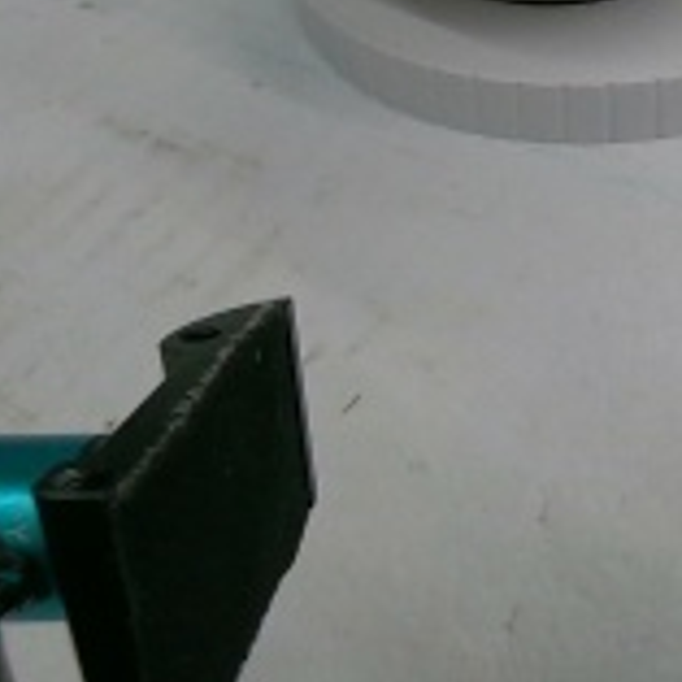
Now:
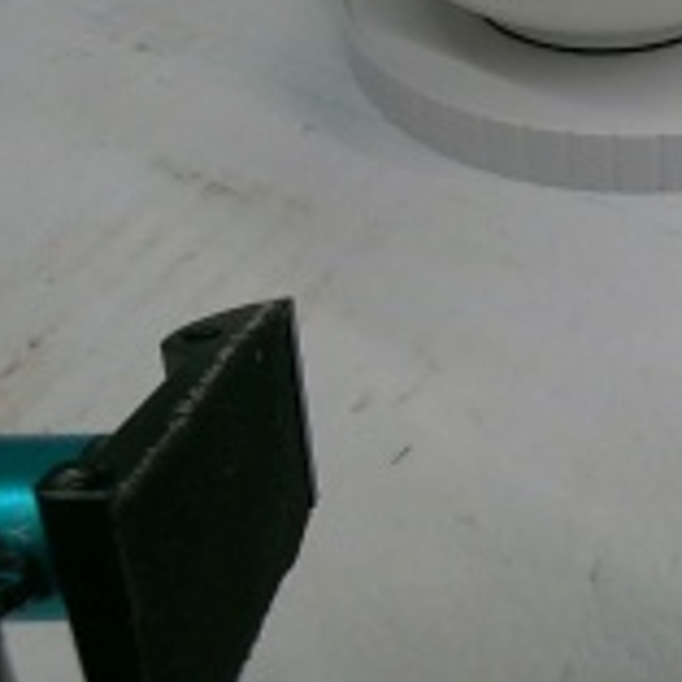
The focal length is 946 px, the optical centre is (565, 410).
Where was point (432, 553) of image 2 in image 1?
[382, 499]
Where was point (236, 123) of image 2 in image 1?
[184, 81]
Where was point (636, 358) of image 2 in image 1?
[586, 305]
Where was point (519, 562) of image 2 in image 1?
[468, 506]
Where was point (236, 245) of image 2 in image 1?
[184, 201]
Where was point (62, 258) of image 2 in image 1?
[8, 217]
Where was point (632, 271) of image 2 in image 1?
[582, 220]
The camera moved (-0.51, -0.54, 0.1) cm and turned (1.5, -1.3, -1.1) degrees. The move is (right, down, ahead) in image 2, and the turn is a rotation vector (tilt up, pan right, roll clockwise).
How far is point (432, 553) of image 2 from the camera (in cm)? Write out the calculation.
Same point in image 1: (382, 499)
Lens distortion: small
With the camera's turn undone = (382, 499) rotated by (-1.5, 1.3, 1.1) degrees = (402, 520)
Parallax in y = 520 − 553 = -33 px
Pixels from centre = 520 − 410 = 110 px
Depth = (focal length × move down − pixels from centre × move ahead) / parallax = (946 × (-0.54) − 110 × 0.1) / (-33) = (-510.84 − 11) / (-33) = -521.84 / (-33) = 15.8 cm
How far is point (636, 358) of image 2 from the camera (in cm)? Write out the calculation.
Same point in image 1: (586, 305)
Lens distortion: small
With the camera's turn undone = (586, 305) rotated by (-1.5, 1.3, 1.1) degrees = (609, 331)
Parallax in x = 609 − 636 = -27 px
Pixels from centre = 609 − 565 = 44 px
Depth = (focal length × move right − pixels from centre × move ahead) / parallax = (946 × (-0.51) − 44 × 0.1) / (-27) = (-482.46 − 4.4) / (-27) = -486.86 / (-27) = 18.0 cm
